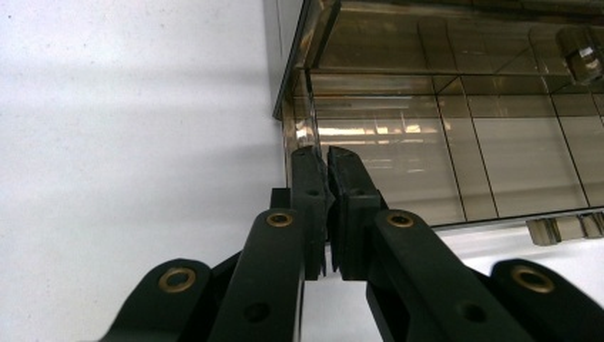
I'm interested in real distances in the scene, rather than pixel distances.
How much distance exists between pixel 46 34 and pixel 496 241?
215mm

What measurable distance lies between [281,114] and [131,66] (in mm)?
68

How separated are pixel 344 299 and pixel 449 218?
0.060m

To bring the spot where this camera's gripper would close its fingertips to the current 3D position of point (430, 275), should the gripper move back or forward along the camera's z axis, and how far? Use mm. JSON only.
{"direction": "back", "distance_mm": 57}

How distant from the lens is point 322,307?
121mm

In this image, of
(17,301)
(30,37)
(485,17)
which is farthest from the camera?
(30,37)

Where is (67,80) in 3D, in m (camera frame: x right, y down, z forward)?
(-0.095, -0.037, 0.124)

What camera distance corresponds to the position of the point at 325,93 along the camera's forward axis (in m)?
0.138

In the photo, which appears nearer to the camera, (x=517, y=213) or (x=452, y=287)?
(x=452, y=287)

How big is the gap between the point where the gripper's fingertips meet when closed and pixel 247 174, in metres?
0.037

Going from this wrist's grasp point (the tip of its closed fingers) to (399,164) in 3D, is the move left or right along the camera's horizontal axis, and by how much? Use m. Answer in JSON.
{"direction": "right", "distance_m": 0.034}

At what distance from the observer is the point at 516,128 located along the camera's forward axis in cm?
15.7

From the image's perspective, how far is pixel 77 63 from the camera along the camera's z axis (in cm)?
12.7

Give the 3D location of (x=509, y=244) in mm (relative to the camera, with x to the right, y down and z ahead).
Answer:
(96, 34, 142)

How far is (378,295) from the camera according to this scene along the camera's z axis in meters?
0.075

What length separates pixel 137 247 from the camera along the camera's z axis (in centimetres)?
11.4

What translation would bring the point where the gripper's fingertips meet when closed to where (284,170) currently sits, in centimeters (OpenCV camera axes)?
(-1.7, -0.2, 2.0)

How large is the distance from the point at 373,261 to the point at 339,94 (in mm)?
83

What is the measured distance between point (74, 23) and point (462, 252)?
194 millimetres

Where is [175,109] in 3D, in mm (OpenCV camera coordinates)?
(-53, -26, 130)

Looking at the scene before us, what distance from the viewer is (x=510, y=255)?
14.0cm

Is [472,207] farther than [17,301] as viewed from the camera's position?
Yes

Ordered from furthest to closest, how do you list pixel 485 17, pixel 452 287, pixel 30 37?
1. pixel 30 37
2. pixel 485 17
3. pixel 452 287

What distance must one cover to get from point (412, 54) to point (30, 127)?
0.141 metres

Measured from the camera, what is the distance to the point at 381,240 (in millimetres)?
67

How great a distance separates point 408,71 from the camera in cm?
10.9

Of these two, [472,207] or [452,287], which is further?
[472,207]
